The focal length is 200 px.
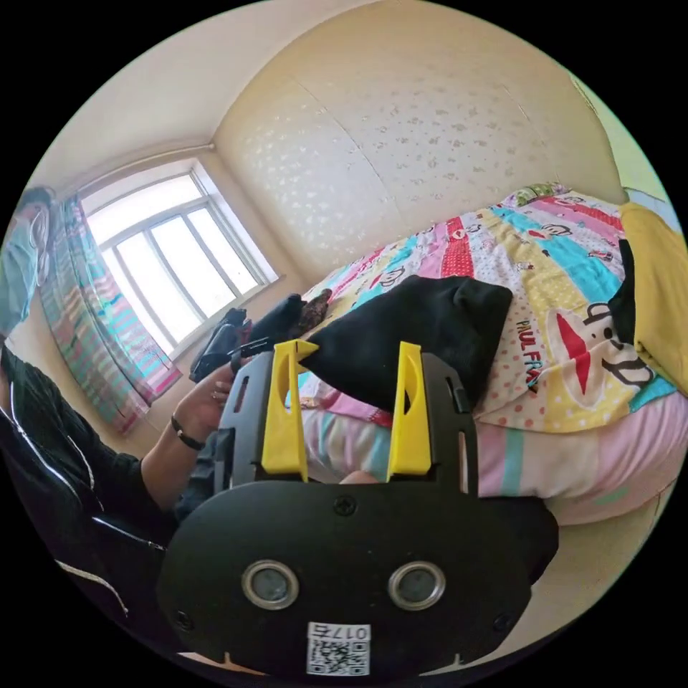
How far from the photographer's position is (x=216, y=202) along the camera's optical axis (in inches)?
57.38

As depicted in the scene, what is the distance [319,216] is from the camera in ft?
4.89

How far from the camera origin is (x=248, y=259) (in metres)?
1.76

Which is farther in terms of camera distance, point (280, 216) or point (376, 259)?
point (280, 216)

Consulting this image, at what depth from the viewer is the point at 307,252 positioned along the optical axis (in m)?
1.80

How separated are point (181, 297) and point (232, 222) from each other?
90.5cm

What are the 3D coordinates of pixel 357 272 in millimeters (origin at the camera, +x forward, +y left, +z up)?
(1156, -94, 463)

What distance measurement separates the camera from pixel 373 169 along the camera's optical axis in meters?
1.04

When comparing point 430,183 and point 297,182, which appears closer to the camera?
point 430,183

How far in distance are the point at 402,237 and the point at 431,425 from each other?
1.57m

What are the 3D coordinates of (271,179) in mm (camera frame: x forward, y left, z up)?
(1380, 654, 1562)

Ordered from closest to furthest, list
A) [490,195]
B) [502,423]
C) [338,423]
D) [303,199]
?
[502,423] → [338,423] → [490,195] → [303,199]

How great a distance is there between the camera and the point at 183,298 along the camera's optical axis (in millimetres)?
1300

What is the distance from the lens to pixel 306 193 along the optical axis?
1.37 m

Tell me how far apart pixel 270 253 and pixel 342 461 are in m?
2.04

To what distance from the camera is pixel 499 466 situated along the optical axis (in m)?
0.12

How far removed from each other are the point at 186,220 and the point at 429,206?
208.0cm

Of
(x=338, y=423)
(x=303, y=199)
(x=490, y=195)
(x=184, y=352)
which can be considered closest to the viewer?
(x=338, y=423)

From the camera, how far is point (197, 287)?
4.590 ft

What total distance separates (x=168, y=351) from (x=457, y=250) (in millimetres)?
1850

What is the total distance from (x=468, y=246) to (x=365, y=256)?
105.6cm

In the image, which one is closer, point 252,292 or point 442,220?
point 442,220

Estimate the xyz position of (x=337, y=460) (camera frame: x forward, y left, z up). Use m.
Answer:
(0.240, 0.006, -0.145)
